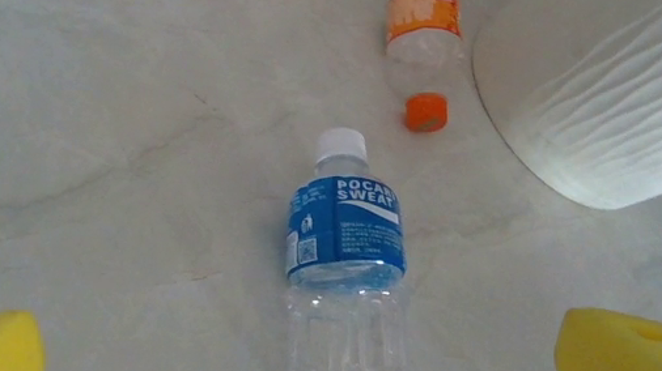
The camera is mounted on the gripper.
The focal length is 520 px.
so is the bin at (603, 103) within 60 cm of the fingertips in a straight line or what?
Yep
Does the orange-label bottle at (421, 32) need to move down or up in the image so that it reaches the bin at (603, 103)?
down
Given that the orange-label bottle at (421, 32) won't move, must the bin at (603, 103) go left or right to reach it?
left
